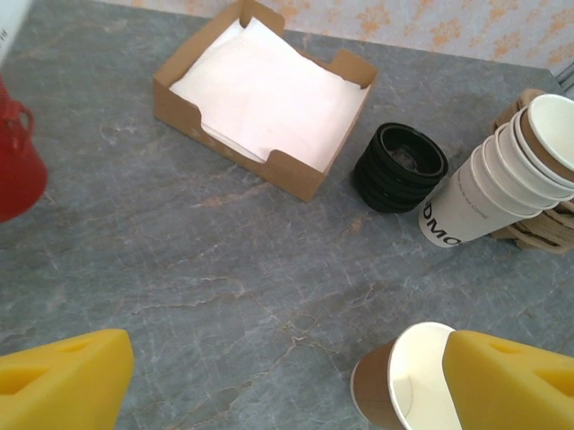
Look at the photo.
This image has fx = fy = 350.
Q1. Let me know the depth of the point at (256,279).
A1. 34.8cm, roughly.

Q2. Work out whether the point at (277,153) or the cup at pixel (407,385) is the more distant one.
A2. The point at (277,153) is the more distant one.

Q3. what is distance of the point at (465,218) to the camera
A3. Looks like 36.8cm.

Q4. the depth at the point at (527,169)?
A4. Close to 29.2cm.

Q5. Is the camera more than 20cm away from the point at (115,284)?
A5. yes

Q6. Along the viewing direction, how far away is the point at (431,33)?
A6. Estimated at 60.8cm.

